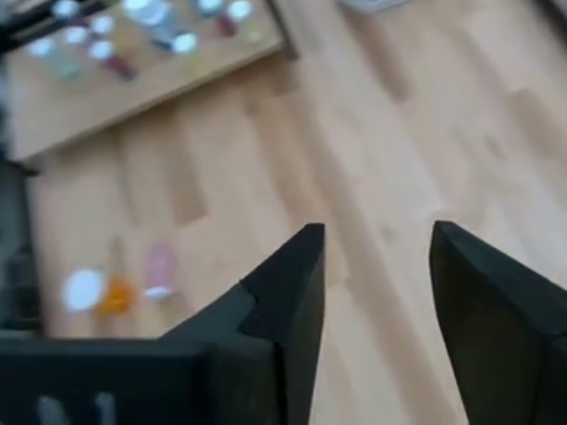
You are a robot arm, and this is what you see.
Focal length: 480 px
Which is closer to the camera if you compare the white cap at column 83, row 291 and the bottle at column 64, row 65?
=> the white cap
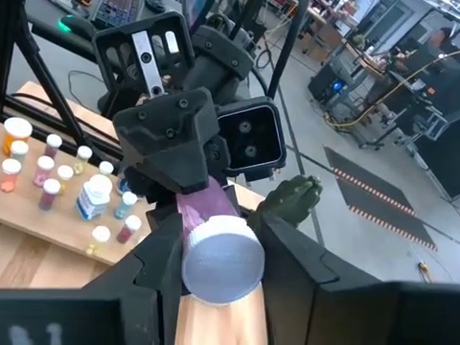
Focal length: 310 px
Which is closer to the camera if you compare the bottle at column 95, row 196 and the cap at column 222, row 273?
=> the cap
